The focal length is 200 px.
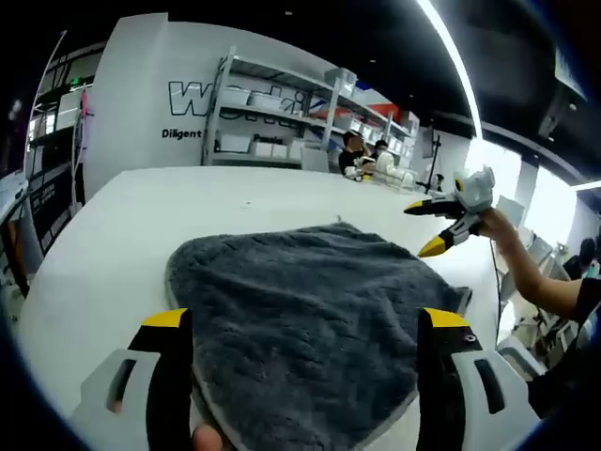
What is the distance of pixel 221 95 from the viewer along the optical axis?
5.052 ft

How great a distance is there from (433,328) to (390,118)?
407.8cm

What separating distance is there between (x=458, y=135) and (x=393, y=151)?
2927 mm

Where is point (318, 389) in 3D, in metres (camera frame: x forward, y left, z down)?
(0.113, -0.011, 0.123)

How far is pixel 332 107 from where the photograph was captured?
235.3 cm

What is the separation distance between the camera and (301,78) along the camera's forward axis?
2.00m

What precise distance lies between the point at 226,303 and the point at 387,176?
1400 mm

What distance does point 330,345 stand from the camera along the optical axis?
14.6 cm

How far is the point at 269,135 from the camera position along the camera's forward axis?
2690 mm

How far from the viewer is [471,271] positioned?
1.180ft

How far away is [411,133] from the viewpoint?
4252 mm

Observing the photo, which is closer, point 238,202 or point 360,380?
point 360,380

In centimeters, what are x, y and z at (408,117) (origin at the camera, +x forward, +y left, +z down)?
(417.7, -274.0, -286.2)

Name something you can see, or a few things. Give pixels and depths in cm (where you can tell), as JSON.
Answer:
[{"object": "lettered white wall", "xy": [141, 94]}, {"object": "fluffy grey towel", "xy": [310, 311], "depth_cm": 17.6}, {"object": "white table", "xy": [122, 225]}]

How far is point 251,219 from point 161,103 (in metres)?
2.45

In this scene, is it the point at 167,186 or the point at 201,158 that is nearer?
the point at 167,186

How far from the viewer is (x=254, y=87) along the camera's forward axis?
7.291ft

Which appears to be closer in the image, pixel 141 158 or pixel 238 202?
pixel 238 202
